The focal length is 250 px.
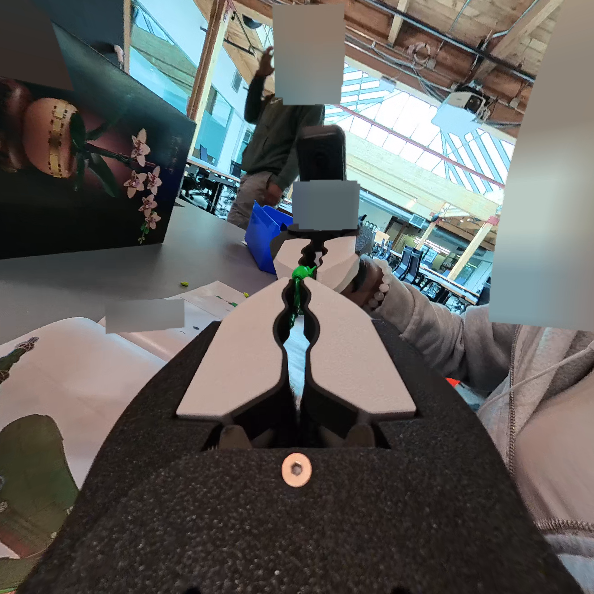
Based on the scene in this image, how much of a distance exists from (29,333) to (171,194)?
28.5cm

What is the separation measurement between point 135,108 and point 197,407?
0.333 metres

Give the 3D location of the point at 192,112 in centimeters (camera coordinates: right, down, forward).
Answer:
(-167.7, -295.0, 399.1)

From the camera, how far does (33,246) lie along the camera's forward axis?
0.237 metres

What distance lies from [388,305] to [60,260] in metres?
0.359

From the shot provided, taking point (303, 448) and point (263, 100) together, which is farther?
point (263, 100)

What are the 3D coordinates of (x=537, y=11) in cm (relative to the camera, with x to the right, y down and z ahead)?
(215.1, -254.9, 222.6)

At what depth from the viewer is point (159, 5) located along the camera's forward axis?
397.7cm

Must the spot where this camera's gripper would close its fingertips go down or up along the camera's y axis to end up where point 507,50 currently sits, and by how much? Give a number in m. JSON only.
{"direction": "up", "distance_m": 2.672}

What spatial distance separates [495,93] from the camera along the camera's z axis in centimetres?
336.7

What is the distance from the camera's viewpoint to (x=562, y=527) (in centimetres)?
15.3

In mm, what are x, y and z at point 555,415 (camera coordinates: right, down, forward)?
(209, 96, 201)

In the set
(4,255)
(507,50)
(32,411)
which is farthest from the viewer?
(507,50)

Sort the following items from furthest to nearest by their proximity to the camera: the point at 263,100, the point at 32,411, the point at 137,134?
the point at 263,100 > the point at 137,134 > the point at 32,411

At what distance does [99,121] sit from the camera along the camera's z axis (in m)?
0.237

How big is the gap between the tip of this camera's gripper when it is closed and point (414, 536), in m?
0.115

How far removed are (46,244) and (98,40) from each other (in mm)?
281

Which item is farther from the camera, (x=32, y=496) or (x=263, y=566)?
(x=32, y=496)

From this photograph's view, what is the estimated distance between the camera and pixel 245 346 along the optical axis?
84mm

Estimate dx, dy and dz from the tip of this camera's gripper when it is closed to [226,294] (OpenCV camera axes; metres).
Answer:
(-0.099, 0.005, 0.208)

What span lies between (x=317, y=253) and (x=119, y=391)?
18.4cm

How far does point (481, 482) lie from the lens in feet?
0.167

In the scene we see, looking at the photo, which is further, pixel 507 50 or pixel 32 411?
pixel 507 50

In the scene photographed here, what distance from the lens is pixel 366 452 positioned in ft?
0.171

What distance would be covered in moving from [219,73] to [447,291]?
5983 mm

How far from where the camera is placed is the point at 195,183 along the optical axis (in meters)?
3.391

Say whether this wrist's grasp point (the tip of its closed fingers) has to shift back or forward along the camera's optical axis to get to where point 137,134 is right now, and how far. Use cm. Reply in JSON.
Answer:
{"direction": "forward", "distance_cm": 13.4}
